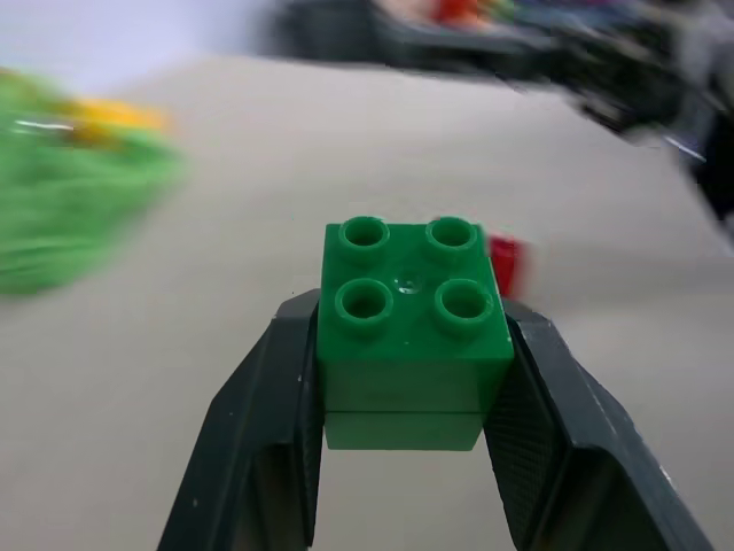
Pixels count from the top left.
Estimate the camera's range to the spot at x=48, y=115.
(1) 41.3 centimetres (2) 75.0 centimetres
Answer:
1
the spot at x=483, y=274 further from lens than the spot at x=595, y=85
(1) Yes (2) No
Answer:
2
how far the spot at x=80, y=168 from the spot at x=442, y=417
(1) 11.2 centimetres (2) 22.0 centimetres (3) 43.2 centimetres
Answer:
3
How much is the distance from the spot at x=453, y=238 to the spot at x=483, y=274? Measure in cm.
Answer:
1.0 centimetres
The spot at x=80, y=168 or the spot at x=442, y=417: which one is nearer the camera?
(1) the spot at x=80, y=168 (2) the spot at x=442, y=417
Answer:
2
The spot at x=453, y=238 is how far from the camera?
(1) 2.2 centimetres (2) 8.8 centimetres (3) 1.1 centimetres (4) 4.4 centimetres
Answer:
2
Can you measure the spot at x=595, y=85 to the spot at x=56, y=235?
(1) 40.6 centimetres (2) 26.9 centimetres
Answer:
1
